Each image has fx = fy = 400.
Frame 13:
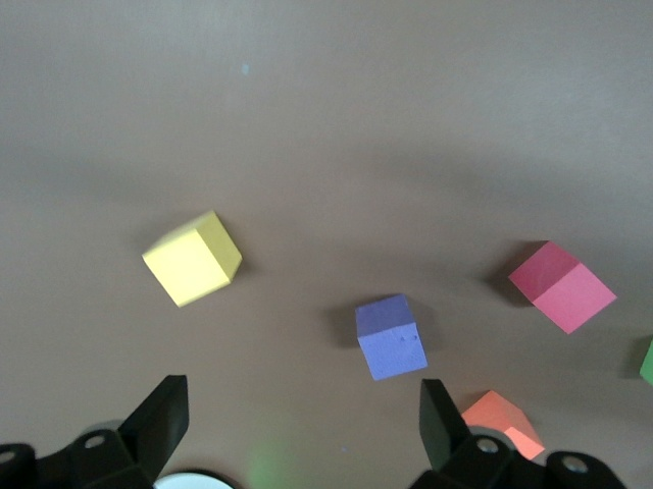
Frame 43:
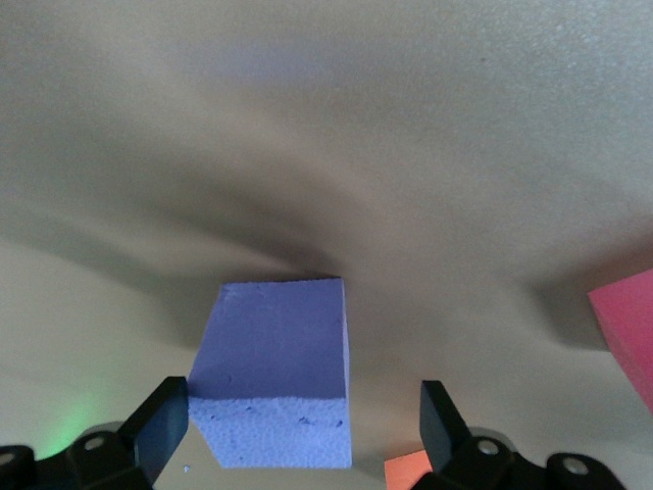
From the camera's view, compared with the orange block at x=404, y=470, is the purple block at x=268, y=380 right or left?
left

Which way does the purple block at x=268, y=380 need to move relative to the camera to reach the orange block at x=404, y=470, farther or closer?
farther

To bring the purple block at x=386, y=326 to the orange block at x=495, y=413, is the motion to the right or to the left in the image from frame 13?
right

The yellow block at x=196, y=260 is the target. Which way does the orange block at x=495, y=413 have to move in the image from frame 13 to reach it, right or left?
left

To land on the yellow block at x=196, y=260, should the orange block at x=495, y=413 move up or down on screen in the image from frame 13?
up

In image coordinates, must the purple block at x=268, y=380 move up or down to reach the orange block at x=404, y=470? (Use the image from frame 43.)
down

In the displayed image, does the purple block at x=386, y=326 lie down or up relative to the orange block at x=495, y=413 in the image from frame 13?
up

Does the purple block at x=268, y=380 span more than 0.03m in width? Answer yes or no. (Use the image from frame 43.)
yes

